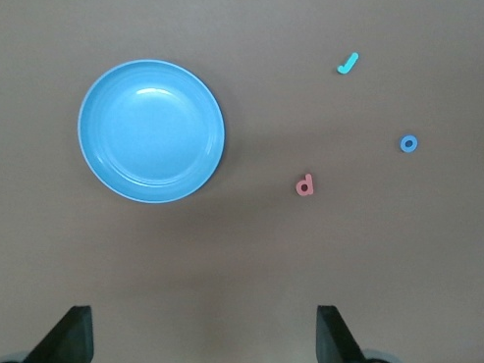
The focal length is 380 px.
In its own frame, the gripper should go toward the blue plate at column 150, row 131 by 10 cm left and 8 cm up.
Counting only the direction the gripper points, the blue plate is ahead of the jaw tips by 38 cm.
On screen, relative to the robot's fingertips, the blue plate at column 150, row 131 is higher.
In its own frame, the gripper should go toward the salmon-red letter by 12 cm right and 0 cm up.
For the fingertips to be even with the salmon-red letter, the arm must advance 40 cm.
